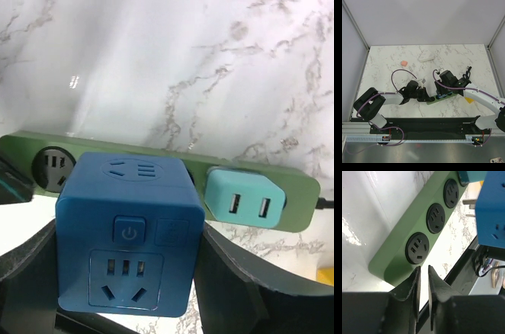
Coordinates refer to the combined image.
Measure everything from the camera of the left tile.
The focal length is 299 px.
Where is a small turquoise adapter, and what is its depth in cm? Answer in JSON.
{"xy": [243, 201], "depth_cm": 17.7}
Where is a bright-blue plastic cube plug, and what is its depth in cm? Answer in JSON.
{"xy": [130, 229], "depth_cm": 11.6}
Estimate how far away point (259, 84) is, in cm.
23.0
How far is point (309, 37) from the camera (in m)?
0.219
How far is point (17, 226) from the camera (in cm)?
28.0
